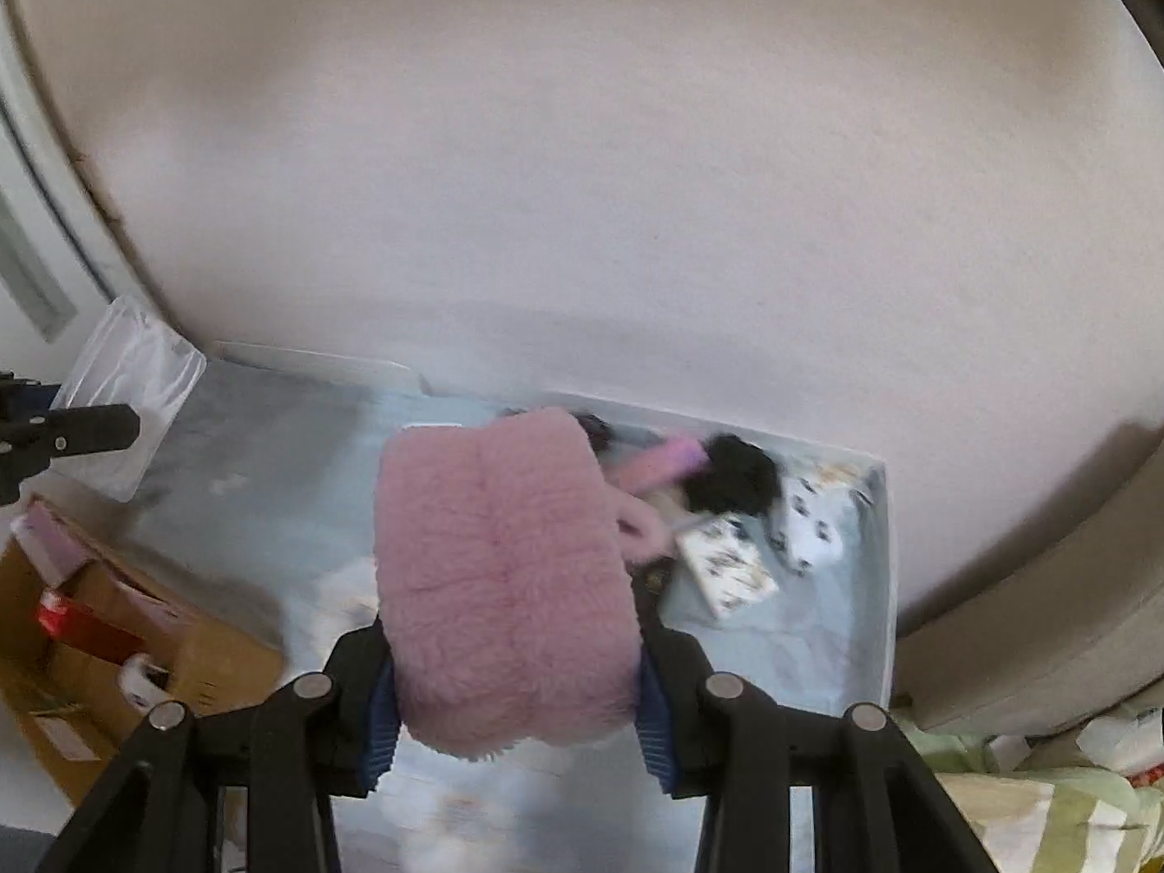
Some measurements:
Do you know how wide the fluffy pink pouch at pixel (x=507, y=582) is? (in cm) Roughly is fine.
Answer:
Something like 5 cm.
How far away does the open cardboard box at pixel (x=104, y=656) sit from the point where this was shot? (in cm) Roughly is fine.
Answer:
The camera is 29 cm from the open cardboard box at pixel (x=104, y=656).
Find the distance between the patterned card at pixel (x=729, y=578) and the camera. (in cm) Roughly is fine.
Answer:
Roughly 29 cm from the viewpoint.
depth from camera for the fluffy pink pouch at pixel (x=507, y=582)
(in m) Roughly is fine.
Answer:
Maybe 0.10 m.
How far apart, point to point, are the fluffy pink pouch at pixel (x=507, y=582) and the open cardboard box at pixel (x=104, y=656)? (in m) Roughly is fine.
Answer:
Around 0.41 m, point to point.
